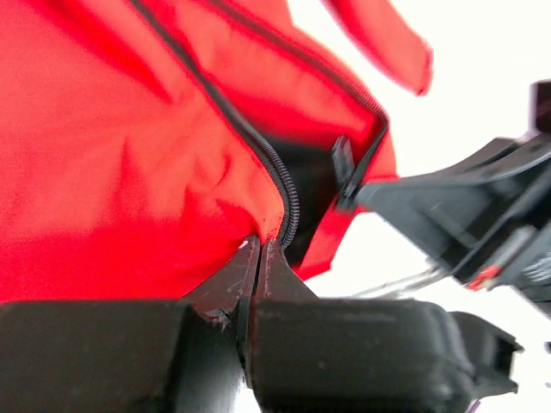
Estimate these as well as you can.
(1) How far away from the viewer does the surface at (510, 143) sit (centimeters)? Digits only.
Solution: 23.1
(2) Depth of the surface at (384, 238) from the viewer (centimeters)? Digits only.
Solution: 52.0
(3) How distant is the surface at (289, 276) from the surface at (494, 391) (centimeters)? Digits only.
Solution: 36.3
